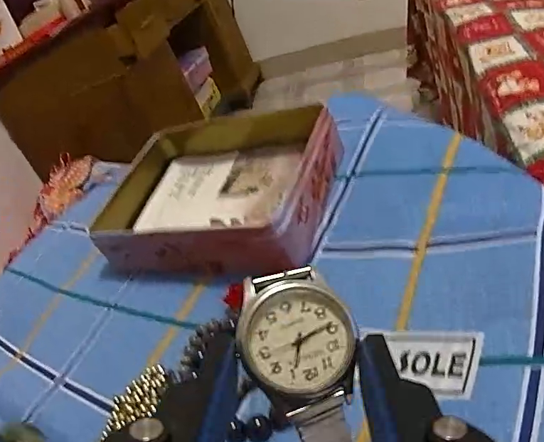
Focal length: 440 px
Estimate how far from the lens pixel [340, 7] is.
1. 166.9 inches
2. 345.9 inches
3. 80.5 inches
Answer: 3
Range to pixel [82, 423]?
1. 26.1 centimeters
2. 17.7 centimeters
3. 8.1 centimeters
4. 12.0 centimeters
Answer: 1
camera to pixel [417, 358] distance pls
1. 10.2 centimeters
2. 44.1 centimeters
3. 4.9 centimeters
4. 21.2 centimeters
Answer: 4
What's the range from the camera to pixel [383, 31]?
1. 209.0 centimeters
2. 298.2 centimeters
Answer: 1
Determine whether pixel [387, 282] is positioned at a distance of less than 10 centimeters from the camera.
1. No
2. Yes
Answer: 1
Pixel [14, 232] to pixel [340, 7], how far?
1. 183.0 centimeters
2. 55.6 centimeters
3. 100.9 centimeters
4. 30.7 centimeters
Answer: 1
